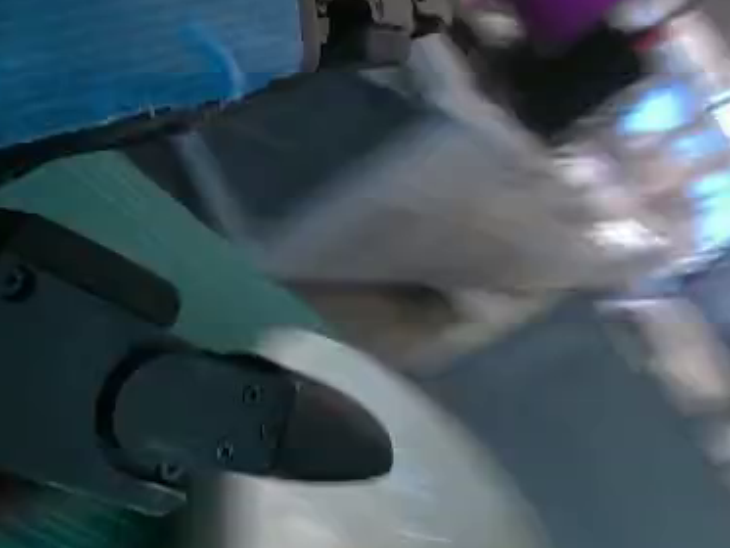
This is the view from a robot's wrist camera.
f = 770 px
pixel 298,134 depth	2.3 meters
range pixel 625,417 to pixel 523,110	1.2 meters
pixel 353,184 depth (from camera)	2.1 meters
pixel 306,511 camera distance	0.4 meters
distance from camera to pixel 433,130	2.1 meters
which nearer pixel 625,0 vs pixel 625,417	Pixel 625,417
